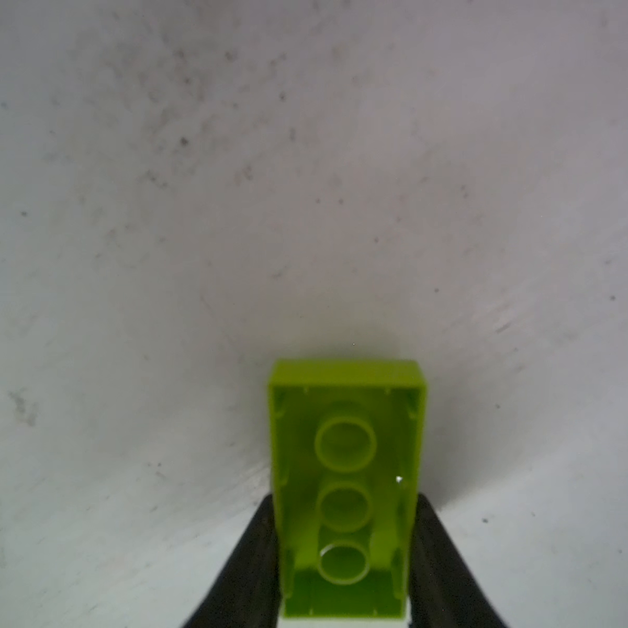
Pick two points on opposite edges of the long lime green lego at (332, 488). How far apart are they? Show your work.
Physical size ~ 3.1 cm
Edges: (273, 488), (416, 489)
Apparent size = sqrt((416 - 273)**2 + (489 - 488)**2) = 143 px
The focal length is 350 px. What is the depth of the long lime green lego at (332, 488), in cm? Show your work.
Distance = focal length * physical size / apparent size = 350 * 3.1 / 143 = 7.6 cm
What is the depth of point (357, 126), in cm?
7.1
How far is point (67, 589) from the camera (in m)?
0.11
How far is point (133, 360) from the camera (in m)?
0.09
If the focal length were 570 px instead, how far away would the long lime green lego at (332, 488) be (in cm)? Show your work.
Distance = focal length * physical size / apparent size = 570 * 3.1 / 143 = 12.4 cm
